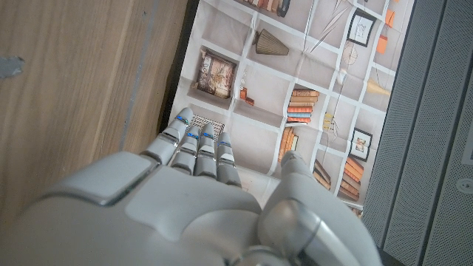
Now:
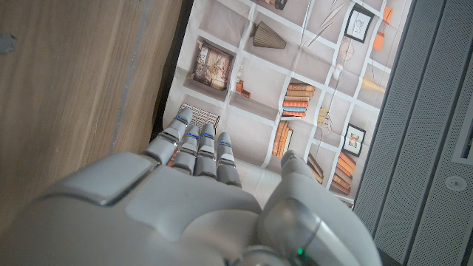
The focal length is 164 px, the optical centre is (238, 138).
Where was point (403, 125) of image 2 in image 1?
[408, 127]
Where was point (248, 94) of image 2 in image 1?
[252, 101]
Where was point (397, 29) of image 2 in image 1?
[400, 32]
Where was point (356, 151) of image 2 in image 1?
[363, 156]
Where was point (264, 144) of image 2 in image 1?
[270, 151]
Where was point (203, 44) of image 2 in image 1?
[206, 53]
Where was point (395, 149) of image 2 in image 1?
[401, 151]
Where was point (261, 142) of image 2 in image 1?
[266, 149]
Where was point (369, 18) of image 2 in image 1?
[372, 22]
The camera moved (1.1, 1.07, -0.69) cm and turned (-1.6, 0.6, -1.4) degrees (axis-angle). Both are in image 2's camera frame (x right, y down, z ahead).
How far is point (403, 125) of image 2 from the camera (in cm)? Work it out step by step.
Match in image 1: (408, 127)
Lens distortion: small
Corrected for the turn = (408, 127) rotated by (1.6, -0.6, 1.4) degrees = (405, 127)
Parallax in x = 405 - 403 = 2 px, too small to triangulate
Estimated depth ~ 121.4 cm
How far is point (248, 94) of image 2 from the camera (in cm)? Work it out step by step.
Match in image 1: (252, 101)
Lens distortion: small
Corrected for the turn = (252, 101) rotated by (1.6, -0.6, 1.4) degrees = (251, 97)
Parallax in x = 251 - 248 = 3 px, too small to triangulate
Estimated depth ~ 59.5 cm
